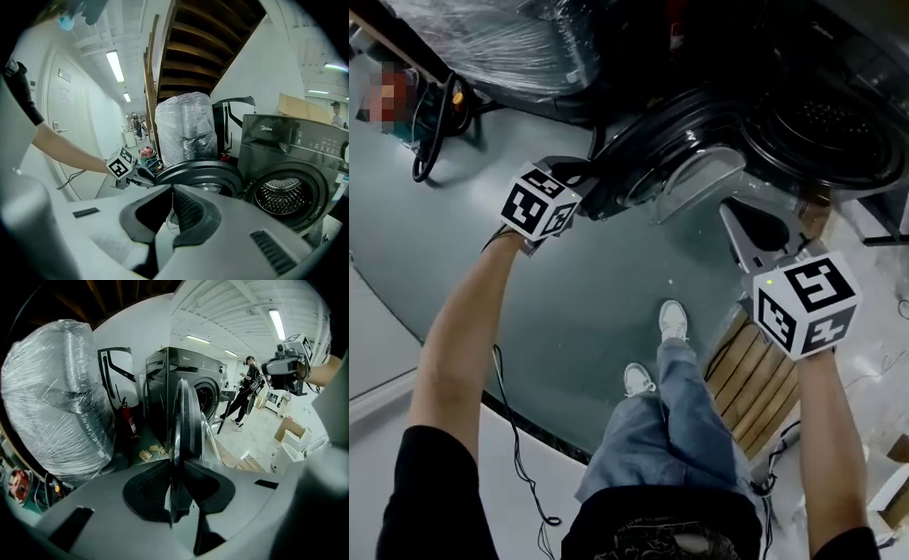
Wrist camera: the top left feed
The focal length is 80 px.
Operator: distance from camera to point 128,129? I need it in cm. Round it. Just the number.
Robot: 370
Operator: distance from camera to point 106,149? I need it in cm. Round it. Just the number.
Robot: 161
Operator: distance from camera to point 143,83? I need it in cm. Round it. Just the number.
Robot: 257
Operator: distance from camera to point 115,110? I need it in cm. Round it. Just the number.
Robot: 266
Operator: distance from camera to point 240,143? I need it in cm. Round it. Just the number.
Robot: 92
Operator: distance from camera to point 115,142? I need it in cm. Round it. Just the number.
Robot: 230
